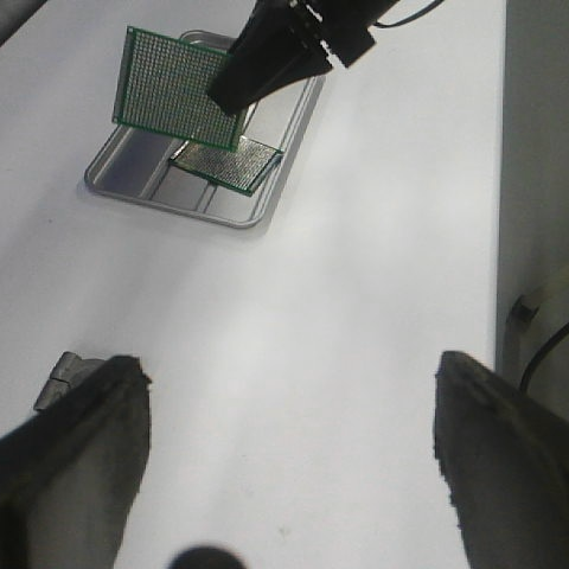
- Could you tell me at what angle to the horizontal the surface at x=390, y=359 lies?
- 0 degrees
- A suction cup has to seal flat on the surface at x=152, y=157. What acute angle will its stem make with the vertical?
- 0 degrees
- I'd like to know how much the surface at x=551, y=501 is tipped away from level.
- 90 degrees
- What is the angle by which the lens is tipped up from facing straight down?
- 36 degrees
